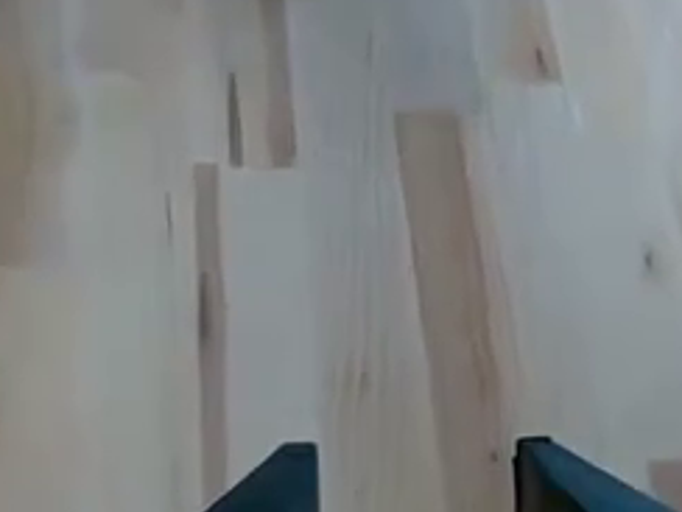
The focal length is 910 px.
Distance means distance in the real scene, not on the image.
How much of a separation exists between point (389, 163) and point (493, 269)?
0.204 ft

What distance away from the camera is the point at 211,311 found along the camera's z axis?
33.6 cm

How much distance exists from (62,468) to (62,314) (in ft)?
0.182

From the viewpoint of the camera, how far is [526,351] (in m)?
0.363

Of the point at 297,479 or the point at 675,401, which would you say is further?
the point at 675,401

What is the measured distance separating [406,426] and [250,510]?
10.14 inches

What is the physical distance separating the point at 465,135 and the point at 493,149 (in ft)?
0.045

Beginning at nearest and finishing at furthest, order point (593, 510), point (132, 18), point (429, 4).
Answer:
point (593, 510) < point (132, 18) < point (429, 4)

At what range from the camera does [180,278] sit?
33.9cm

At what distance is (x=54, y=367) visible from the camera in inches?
12.28

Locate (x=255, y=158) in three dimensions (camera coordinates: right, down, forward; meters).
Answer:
(-0.034, -0.039, 0.371)

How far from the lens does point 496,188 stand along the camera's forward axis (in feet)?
1.295

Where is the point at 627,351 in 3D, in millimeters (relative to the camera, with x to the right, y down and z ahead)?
(119, 40, 375)

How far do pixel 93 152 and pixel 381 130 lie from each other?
120 millimetres

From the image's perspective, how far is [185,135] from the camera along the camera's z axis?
1.202 feet

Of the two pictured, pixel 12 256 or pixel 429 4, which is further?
pixel 429 4

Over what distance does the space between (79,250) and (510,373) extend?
0.171 metres

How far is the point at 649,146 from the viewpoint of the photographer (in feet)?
1.406

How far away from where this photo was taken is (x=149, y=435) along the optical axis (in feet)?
1.016

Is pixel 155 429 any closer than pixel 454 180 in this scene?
Yes

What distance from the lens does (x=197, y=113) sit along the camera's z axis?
373mm

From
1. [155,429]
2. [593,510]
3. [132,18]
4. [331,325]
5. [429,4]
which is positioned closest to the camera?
[593,510]

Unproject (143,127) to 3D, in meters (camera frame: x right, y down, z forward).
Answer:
(-0.078, -0.050, 0.363)
